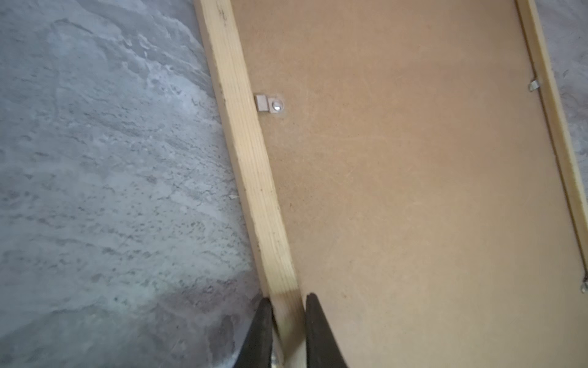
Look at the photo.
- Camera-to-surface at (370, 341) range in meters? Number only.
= 0.116
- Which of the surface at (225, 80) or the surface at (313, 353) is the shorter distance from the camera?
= surface at (313, 353)
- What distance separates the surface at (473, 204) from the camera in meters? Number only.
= 0.158
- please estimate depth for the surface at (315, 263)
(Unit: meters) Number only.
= 0.109
